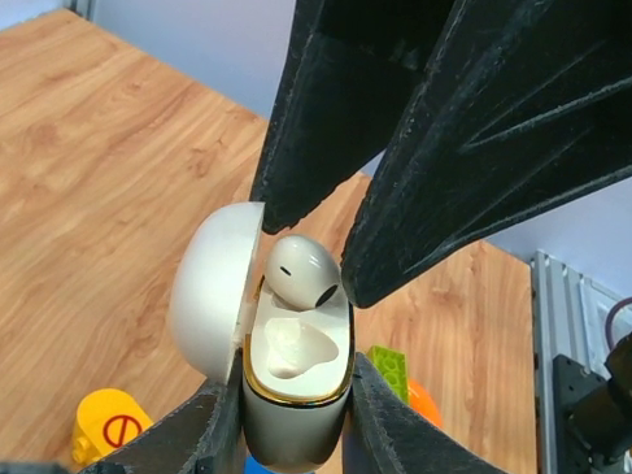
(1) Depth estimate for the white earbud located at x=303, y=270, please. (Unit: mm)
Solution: About 123 mm from the camera.
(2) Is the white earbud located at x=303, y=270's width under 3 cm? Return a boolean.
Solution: true
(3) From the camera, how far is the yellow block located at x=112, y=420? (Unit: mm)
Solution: The depth is 352 mm.
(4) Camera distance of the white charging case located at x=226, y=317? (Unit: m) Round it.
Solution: Maybe 0.10 m.
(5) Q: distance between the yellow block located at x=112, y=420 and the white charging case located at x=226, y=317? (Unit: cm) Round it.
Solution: Estimated: 28 cm.
